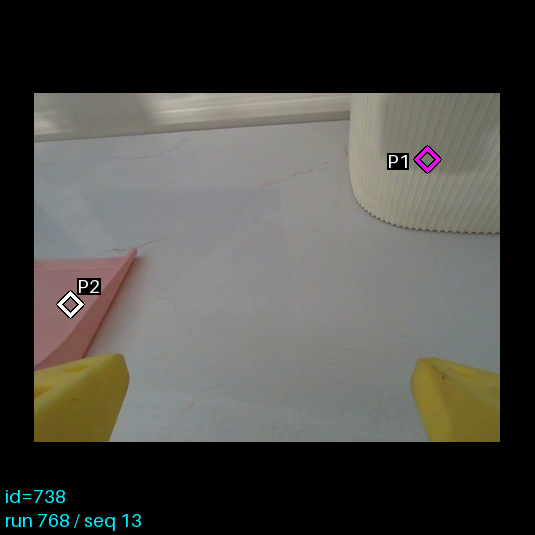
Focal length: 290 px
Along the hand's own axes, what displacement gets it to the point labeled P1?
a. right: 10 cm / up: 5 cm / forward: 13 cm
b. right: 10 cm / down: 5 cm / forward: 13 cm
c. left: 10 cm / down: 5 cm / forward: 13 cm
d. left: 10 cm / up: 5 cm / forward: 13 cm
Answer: a
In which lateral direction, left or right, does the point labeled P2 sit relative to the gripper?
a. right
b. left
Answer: b
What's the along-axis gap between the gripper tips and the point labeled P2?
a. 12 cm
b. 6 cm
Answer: a
